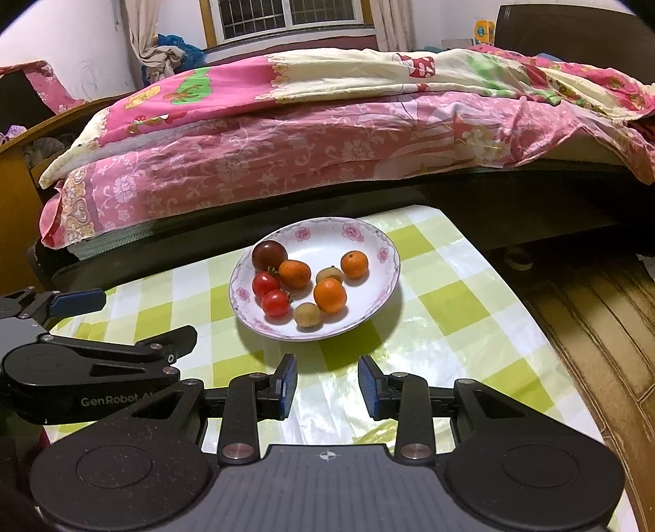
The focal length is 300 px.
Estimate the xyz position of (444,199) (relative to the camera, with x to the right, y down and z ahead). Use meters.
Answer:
(0.176, -0.136, 0.428)

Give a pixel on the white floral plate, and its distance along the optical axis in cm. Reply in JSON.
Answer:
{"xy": [380, 242], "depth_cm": 33.9}

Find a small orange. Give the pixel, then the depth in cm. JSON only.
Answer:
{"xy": [355, 264], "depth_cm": 32.3}

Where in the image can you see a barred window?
(286, 16)

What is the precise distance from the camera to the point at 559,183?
1.455 ft

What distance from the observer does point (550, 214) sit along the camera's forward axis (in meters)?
0.486

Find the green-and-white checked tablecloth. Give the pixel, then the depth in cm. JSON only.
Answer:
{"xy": [450, 310], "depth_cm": 29.1}

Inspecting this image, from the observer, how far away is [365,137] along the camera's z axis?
0.363 meters

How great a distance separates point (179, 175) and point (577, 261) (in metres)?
1.018

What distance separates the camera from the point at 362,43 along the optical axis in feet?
6.806

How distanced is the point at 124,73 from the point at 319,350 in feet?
10.009

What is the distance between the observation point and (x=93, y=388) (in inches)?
3.53

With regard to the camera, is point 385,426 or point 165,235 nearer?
point 385,426

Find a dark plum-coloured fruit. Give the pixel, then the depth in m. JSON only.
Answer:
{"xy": [268, 255], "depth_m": 0.334}

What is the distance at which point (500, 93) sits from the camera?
1.341 ft

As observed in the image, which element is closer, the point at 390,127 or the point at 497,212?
the point at 390,127

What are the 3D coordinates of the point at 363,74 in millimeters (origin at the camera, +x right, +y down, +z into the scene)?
(50, -319, 369)

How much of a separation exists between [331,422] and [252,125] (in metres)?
0.364

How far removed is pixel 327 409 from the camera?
0.796ft

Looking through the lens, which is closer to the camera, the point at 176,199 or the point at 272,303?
the point at 272,303

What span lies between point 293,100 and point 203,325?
0.310 metres

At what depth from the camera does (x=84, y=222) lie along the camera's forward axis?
356 millimetres

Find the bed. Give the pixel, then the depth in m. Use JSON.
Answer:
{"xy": [327, 143], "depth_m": 0.363}
